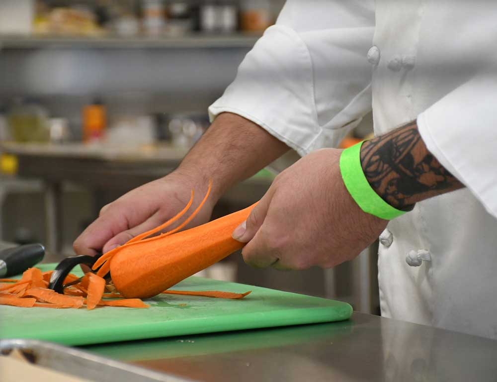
In the comparison between the vegetable peeler at [67, 270] and the orange bottle at [94, 122], the closer to the camera is the vegetable peeler.
In the comparison between pixel [125, 227] and pixel [268, 214], the closer to the camera is pixel [268, 214].
In the comparison between the peeled carrot at [170, 254] and pixel [337, 21], the closer to the camera is the peeled carrot at [170, 254].
In the comparison between pixel [32, 198] and the neon green wristband at [364, 185], the closer to the camera is the neon green wristband at [364, 185].
The distance separating the peeled carrot at [170, 254] and the orange bottle at [94, 122] is roughly 2.73 m.
